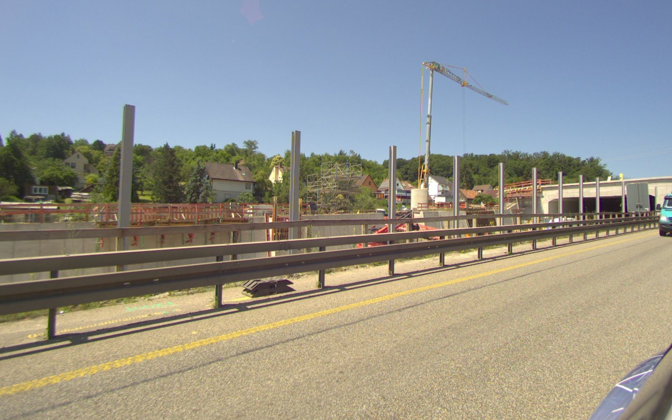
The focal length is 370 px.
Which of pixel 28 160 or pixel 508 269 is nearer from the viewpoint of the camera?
pixel 508 269

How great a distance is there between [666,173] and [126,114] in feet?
246

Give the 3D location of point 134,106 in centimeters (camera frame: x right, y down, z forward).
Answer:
(-495, -246, 899)

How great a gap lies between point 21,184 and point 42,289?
2566 inches

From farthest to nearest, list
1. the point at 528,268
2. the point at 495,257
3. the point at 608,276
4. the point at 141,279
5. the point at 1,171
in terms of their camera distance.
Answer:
the point at 1,171 > the point at 141,279 > the point at 495,257 > the point at 528,268 > the point at 608,276

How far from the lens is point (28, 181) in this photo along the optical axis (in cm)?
7235

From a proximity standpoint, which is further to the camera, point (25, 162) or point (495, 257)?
point (25, 162)

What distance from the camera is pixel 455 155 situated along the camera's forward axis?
61.8ft

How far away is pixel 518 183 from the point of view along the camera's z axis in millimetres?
75808

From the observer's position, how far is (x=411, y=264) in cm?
958

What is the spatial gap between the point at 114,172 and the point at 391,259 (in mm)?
83453

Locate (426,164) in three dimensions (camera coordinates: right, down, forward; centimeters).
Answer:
(1730, -830, 7082)

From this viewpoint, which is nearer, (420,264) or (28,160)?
(420,264)

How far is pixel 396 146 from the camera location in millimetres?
15516

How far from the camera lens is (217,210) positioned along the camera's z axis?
2969 centimetres

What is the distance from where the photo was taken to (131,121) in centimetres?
895

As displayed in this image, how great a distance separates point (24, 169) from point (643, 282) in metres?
94.3

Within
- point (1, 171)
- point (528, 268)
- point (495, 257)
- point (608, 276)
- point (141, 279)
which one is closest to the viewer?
point (608, 276)

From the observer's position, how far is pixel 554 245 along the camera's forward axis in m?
14.3

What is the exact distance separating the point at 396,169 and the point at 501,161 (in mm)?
10022

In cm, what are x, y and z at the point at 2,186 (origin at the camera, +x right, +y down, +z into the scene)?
(-5555, -372, 6064)

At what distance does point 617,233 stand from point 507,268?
16.7 metres

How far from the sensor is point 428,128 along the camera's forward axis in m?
71.2
